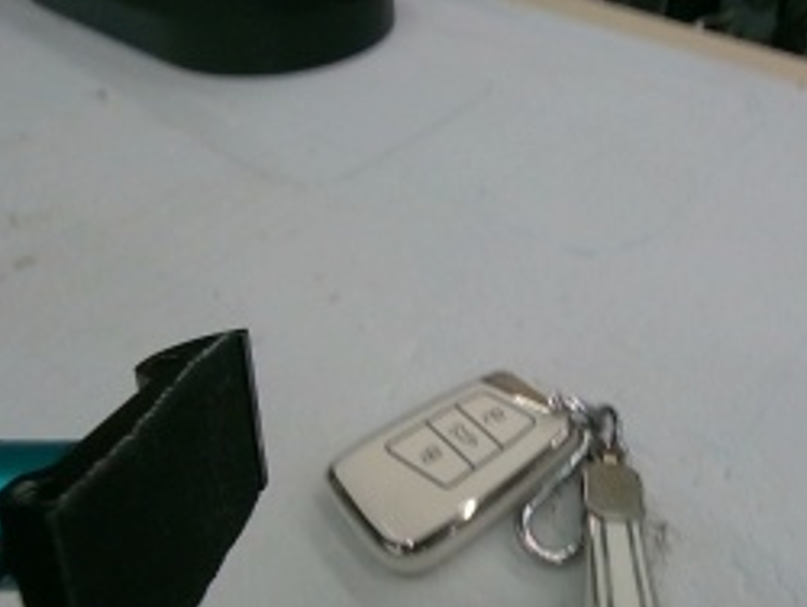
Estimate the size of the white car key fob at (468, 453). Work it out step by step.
True span ~ 6.6 cm
Edges: (358, 531), (546, 400)
Apparent span = sqrt((546 - 358)**2 + (531 - 400)**2) = 229 px
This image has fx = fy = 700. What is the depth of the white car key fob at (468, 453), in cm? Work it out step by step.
Distance = focal length * true span / apparent span = 700 * 6.6 / 229 = 20.2 cm
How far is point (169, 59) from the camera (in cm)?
39.7
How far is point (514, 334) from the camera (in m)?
0.250
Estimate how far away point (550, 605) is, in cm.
18.1
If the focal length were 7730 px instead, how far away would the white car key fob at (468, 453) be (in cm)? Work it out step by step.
Distance = focal length * true span / apparent span = 7730 * 6.6 / 229 = 222.8 cm
